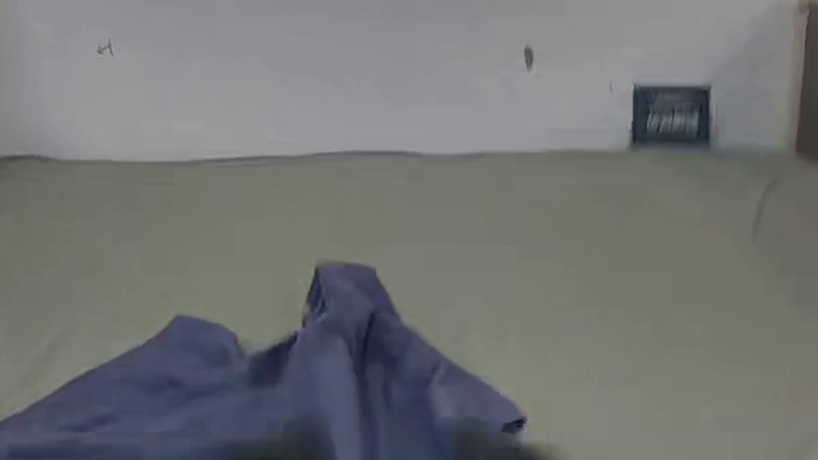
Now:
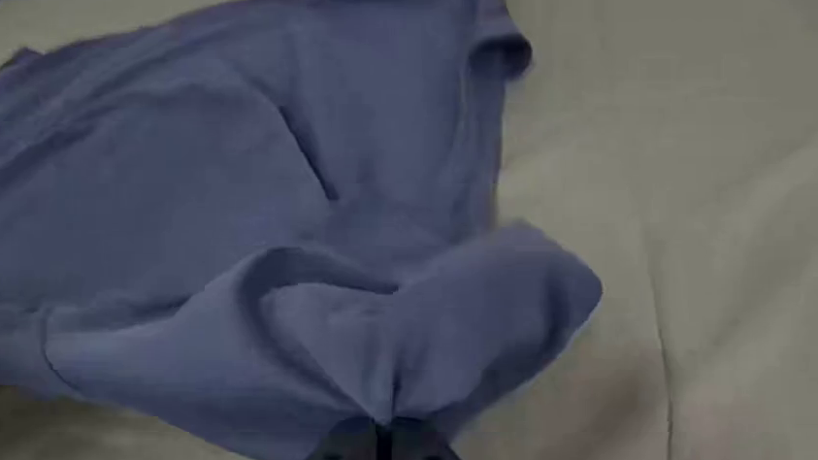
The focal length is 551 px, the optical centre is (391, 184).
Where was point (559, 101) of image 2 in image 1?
[618, 422]
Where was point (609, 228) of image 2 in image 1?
out of view
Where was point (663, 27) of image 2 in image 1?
[694, 342]
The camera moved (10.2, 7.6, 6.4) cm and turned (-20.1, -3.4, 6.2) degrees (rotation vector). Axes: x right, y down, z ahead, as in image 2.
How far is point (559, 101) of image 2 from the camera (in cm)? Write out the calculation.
Match in image 1: (618, 422)
Lens distortion: too large to triangulate
Depth ~ 33.6 cm
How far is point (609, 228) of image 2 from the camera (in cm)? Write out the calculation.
Match in image 1: out of view, so can't triangulate
Depth ~ 25.3 cm
